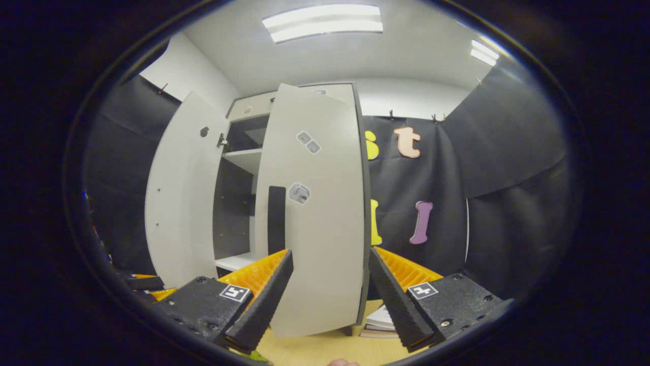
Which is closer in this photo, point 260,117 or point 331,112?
point 331,112

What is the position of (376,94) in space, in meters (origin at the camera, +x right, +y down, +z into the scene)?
(0.477, -0.984, 1.257)

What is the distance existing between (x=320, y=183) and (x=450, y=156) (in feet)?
3.272

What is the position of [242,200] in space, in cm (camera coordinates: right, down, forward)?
(-37.5, 7.0, 66.8)

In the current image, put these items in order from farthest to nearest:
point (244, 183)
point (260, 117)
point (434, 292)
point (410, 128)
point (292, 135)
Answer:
point (410, 128)
point (244, 183)
point (260, 117)
point (292, 135)
point (434, 292)

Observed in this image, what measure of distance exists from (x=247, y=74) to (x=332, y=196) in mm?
2134

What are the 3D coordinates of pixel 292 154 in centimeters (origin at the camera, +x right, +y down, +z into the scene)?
(-8.0, -8.9, 37.9)

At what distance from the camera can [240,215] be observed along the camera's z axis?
646 millimetres

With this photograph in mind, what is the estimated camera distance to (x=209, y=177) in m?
0.448

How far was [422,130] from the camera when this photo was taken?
98.3cm

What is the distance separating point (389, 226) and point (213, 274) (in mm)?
881

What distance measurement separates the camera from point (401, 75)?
4.850 feet

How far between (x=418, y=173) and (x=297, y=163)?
2.688ft

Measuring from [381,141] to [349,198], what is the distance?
797mm

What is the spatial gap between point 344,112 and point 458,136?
933 millimetres

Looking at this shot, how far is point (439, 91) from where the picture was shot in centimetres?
128.4

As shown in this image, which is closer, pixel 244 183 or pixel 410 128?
pixel 244 183

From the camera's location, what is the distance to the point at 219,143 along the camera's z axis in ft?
1.557

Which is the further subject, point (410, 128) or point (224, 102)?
point (224, 102)

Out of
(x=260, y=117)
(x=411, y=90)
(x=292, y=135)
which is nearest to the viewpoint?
(x=292, y=135)

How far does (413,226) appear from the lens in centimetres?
82.0

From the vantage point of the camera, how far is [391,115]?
1.104 metres

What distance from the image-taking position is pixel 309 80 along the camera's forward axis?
165.9cm
